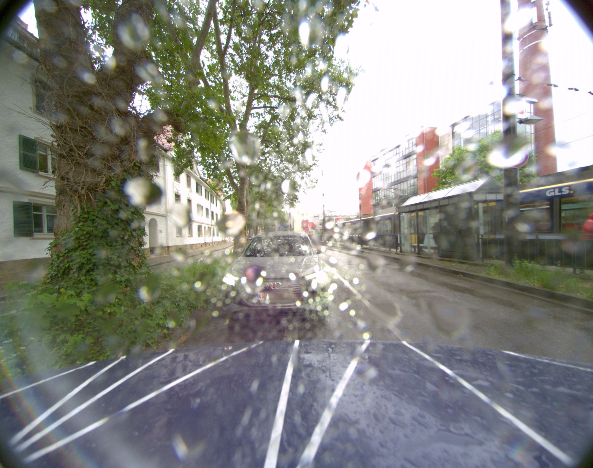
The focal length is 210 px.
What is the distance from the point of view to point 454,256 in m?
8.42

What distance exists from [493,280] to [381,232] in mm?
12661

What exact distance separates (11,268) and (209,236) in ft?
82.3

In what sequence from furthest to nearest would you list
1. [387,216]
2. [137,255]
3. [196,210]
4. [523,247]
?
[196,210]
[387,216]
[523,247]
[137,255]

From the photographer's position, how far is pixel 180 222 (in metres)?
22.8

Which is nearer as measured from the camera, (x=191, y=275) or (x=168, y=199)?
(x=191, y=275)

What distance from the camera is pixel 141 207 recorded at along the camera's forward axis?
3682 mm

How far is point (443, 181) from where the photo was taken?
27108 millimetres

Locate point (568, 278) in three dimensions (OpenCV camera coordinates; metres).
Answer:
(6.75, 1.06, 5.19)

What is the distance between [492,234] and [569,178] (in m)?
2.90

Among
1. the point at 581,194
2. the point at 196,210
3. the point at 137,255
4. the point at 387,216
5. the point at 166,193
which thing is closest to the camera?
the point at 137,255

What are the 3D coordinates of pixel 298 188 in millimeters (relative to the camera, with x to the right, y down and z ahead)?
(43, -4776, 20767)

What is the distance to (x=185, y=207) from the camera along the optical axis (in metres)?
24.2

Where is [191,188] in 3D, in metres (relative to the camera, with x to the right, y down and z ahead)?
(-13.25, -5.97, 25.91)

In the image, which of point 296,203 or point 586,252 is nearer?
point 586,252

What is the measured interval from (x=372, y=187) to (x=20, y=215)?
47794 millimetres

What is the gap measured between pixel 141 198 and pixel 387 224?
1725 centimetres

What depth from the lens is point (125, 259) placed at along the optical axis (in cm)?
327

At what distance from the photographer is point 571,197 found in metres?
6.94

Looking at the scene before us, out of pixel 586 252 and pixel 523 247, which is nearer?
pixel 586 252

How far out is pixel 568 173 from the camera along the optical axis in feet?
23.8

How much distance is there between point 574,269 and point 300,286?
23.6 feet

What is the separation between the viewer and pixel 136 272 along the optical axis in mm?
3404
